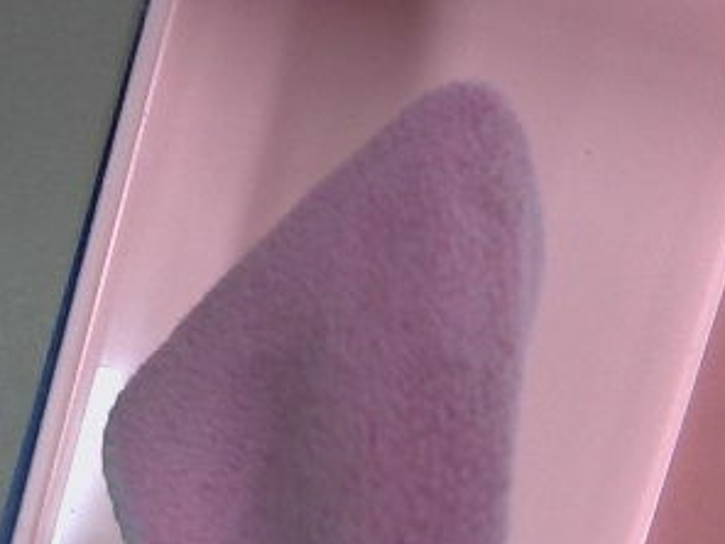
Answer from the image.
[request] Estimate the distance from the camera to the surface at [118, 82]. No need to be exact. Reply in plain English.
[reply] 14 in.
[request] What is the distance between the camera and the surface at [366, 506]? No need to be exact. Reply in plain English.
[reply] 6 in or so.
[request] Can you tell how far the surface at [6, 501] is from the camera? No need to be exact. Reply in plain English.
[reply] Roughly 15 in.
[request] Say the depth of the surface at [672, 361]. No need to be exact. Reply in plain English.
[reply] Depth: 17 in.
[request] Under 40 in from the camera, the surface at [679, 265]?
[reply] yes
